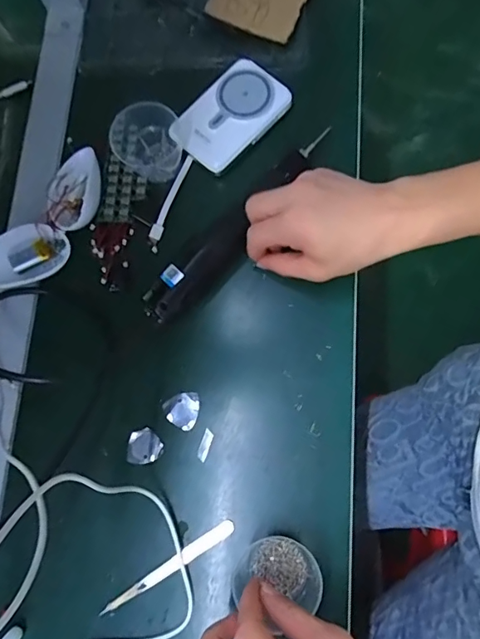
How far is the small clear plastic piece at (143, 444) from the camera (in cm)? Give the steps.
Edges: (145, 427), (145, 465)
True span across the view ≈ 3.3 cm
Span in the image = 465 - 427 = 38 px
Focal length ≈ 480 px
Depth = focal length × true span / span in the image = 480 × 3.3 / 38 = 41.7 cm
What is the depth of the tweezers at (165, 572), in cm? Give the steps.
Edges: (99, 614), (234, 524)
True span across the view ≈ 13.4 cm
Span in the image = √((234 - 99)² + (614 - 524)²) = 162 px
Depth = focal length × true span / span in the image = 480 × 13.4 / 162 = 39.7 cm
